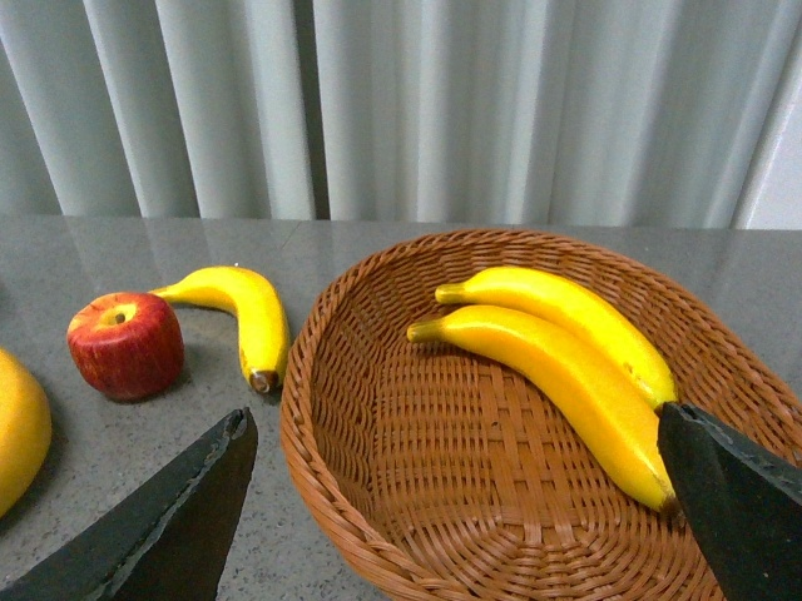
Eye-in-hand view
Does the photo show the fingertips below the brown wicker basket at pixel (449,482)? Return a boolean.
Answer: False
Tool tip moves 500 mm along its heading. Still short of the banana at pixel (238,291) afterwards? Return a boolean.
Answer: False
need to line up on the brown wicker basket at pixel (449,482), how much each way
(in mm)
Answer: Right by 17 mm, down by 148 mm
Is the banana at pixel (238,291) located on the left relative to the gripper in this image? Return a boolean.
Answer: True
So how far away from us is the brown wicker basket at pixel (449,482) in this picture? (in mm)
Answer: Roughly 270 mm
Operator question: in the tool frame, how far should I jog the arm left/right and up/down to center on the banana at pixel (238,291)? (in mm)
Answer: Left by 141 mm, down by 122 mm
